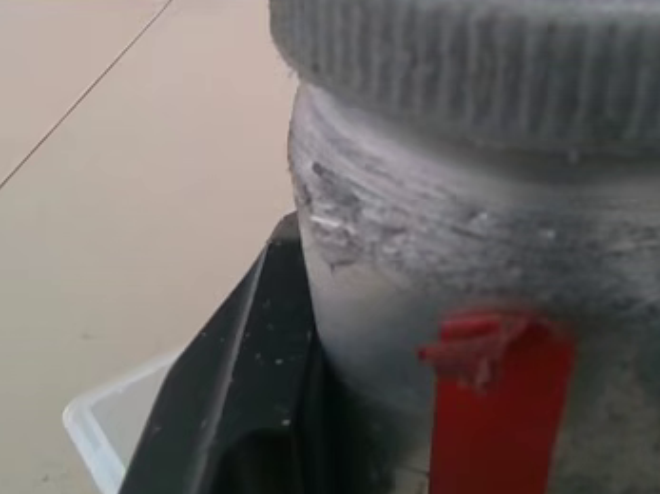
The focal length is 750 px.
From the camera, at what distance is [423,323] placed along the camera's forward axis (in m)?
0.058

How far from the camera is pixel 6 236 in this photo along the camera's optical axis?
0.384 metres

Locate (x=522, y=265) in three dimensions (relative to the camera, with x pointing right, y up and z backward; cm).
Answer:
(1.4, -0.1, -5.4)

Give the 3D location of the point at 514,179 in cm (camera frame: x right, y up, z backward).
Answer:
(1.3, 0.5, -5.2)

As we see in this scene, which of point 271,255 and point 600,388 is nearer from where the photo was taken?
point 600,388

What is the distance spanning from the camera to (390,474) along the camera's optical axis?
6.8 centimetres

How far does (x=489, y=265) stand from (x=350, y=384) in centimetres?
1.8

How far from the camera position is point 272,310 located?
0.232ft

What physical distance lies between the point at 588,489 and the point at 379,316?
0.074 ft

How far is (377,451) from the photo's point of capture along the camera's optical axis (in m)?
0.067

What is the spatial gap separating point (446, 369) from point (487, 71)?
2.2 cm

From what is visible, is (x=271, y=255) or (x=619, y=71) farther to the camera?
(x=271, y=255)

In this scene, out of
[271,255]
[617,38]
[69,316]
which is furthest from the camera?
[69,316]

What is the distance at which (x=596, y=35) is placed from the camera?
0.049 meters

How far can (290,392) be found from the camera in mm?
63

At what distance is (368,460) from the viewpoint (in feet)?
0.227

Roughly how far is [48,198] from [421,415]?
0.382 metres

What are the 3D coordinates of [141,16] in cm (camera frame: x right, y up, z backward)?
(-16.1, 20.0, -65.0)

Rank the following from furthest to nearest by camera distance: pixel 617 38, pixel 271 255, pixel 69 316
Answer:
1. pixel 69 316
2. pixel 271 255
3. pixel 617 38

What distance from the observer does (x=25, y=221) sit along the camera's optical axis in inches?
15.50

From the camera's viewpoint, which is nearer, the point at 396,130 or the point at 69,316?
the point at 396,130
